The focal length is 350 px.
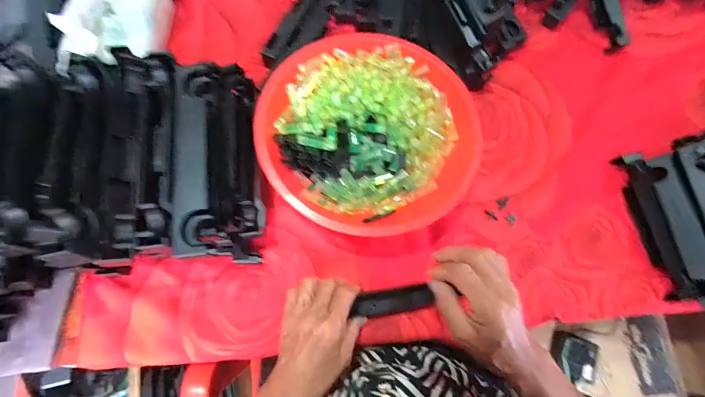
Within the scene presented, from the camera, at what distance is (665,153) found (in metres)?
0.457

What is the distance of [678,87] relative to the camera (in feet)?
1.777

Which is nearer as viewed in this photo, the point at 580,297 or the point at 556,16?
the point at 580,297

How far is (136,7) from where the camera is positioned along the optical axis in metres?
0.434

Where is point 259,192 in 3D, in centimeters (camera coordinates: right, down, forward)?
(-11.3, -0.7, 42.2)

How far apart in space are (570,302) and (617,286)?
0.071 metres

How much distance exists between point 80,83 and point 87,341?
271mm

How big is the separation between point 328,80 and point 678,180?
0.464 meters

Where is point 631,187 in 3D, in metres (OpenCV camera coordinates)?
(0.383, -0.015, 0.477)

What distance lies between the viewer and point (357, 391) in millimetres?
340

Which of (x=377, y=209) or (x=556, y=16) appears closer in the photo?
(x=377, y=209)

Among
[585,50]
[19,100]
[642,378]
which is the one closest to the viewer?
[19,100]

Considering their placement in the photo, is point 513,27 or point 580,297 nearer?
point 580,297

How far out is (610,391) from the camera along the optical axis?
69.8cm

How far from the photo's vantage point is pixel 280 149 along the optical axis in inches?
16.07

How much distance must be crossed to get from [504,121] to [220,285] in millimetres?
443

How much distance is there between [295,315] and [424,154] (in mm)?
239

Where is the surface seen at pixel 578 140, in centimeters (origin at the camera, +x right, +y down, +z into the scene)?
(33.3, -8.5, 51.1)

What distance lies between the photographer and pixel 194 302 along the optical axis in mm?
398

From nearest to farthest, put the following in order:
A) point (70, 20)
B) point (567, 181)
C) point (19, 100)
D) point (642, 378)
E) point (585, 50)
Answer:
point (19, 100), point (70, 20), point (567, 181), point (585, 50), point (642, 378)

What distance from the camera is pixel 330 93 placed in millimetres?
425

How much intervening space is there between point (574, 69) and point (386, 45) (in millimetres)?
321

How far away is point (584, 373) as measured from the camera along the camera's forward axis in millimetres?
671
